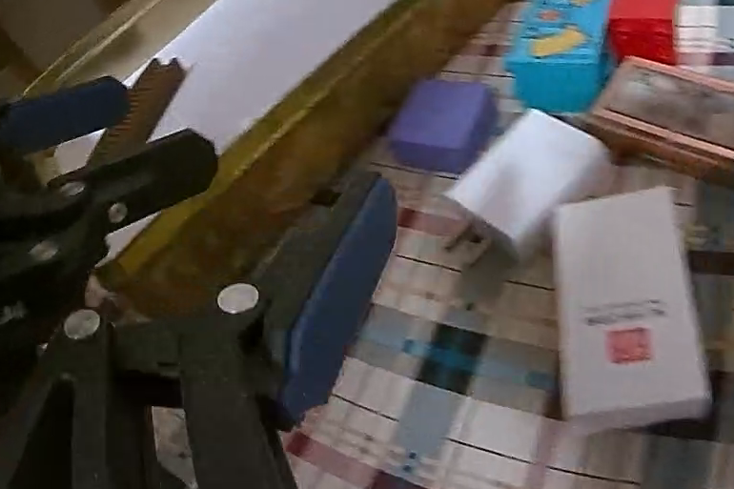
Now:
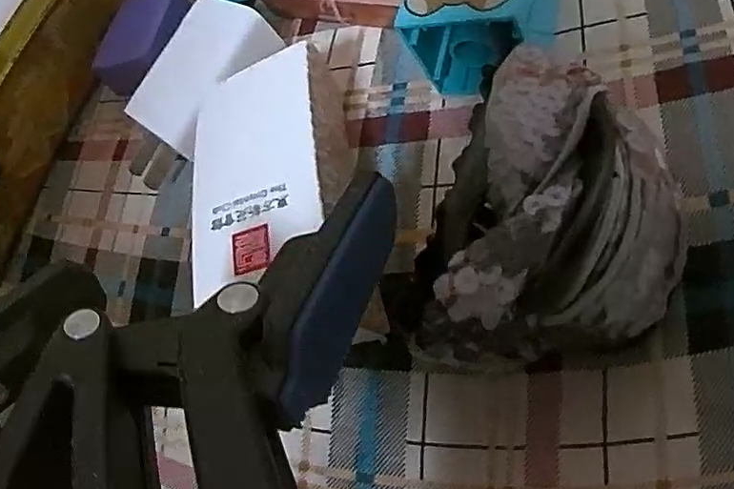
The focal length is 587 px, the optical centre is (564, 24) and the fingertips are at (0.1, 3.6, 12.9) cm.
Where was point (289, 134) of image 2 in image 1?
[662, 262]
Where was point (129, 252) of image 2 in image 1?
[421, 315]
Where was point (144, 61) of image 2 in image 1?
[462, 152]
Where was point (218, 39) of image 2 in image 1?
[563, 158]
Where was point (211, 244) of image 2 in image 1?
[587, 335]
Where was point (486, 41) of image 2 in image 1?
out of view
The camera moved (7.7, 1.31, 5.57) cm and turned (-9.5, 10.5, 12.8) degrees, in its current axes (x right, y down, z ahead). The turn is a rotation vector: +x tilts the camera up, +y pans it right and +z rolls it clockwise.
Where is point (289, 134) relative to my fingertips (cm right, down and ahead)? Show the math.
Same point in image 1: (662, 262)
Lens distortion: too large to triangulate
Estimated depth: about 12.9 cm
Right of the camera: about -6.6 cm
Down from the camera: about 2.7 cm
Offset = (right, down, depth) - fingertips = (-6.6, 2.7, 12.9) - (0.1, 3.6, 12.9) = (-6.7, -0.9, 0.0) cm
Between the fingers? no
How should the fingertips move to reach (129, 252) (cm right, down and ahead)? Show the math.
Same point in image 1: (421, 315)
Lens distortion: too large to triangulate
Estimated depth: about 14.4 cm
Right of the camera: about -14.5 cm
Down from the camera: about 7.6 cm
Offset = (right, down, depth) - fingertips = (-14.5, 7.6, 14.4) - (0.1, 3.6, 12.9) = (-14.6, 4.0, 1.5) cm
Between the fingers? no
